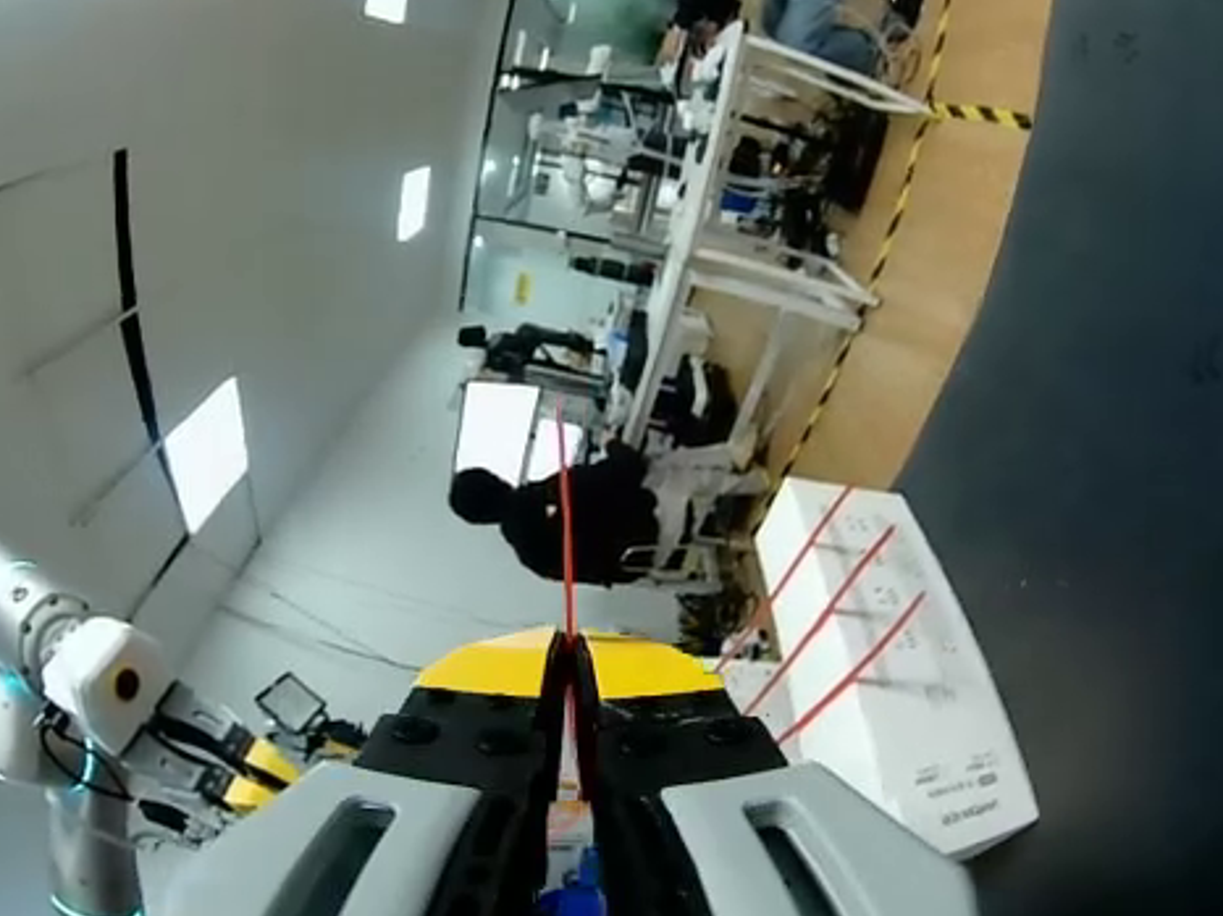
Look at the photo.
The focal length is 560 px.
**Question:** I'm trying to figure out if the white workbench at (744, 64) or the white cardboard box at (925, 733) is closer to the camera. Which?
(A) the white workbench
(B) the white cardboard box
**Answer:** B

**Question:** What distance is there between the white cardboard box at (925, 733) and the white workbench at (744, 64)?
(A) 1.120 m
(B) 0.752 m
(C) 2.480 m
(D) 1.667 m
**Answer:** D

